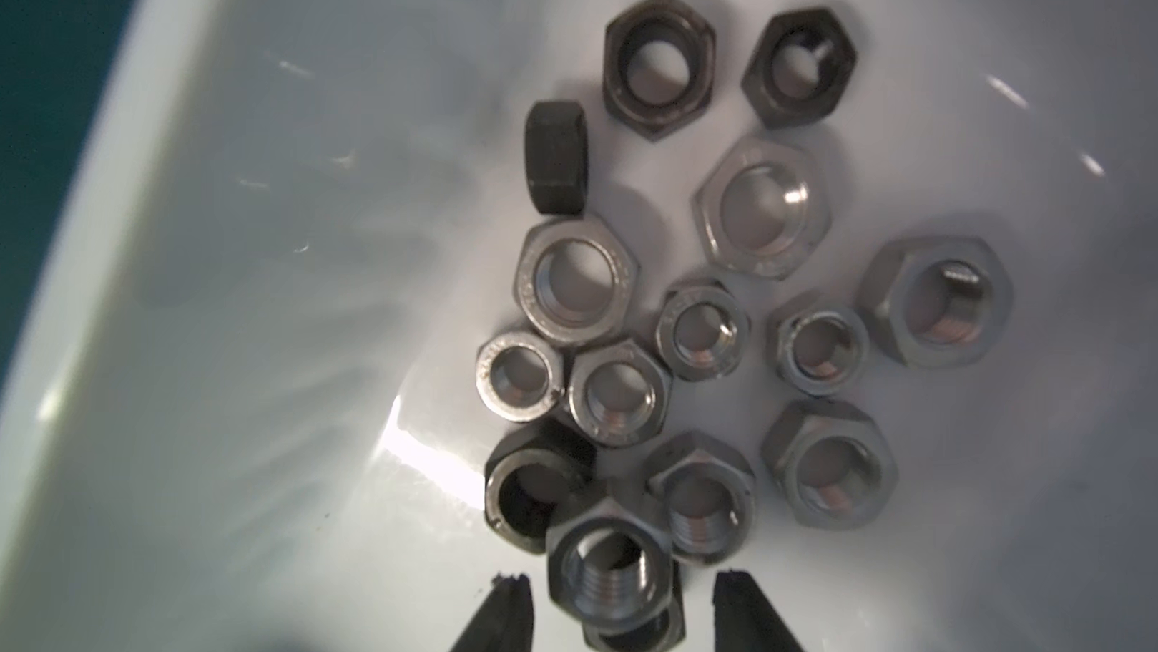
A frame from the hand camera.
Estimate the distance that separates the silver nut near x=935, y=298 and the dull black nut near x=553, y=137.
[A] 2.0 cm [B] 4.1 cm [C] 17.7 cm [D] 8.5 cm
D

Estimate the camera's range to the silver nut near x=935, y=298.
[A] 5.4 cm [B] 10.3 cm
B

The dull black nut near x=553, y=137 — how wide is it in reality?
1.1 cm.

